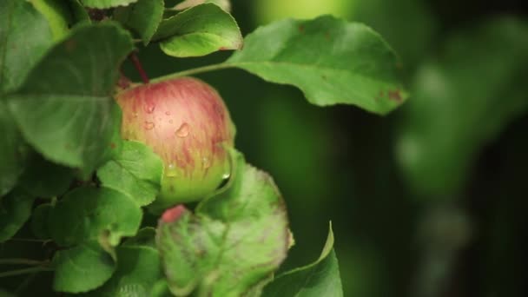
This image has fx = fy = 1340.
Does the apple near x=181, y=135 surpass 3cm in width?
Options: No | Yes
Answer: Yes
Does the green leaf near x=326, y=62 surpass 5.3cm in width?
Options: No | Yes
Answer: No
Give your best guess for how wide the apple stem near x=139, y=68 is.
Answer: 0.3cm
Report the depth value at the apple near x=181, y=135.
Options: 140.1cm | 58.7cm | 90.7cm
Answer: 58.7cm
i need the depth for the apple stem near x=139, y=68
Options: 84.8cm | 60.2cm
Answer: 60.2cm
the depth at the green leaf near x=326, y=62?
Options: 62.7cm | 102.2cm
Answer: 62.7cm
